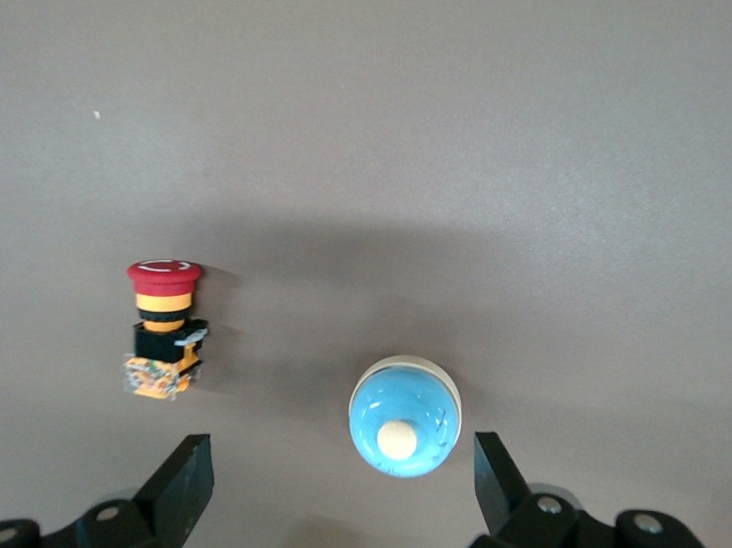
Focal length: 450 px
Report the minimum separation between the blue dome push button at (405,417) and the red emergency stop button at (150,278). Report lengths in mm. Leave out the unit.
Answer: 109
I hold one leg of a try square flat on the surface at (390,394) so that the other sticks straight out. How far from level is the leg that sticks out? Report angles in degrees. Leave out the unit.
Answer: 52
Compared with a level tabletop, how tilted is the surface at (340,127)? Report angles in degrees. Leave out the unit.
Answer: 0
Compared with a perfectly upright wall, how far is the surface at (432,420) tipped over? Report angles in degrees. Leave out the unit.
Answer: 61
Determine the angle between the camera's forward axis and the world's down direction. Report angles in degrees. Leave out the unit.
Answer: 13
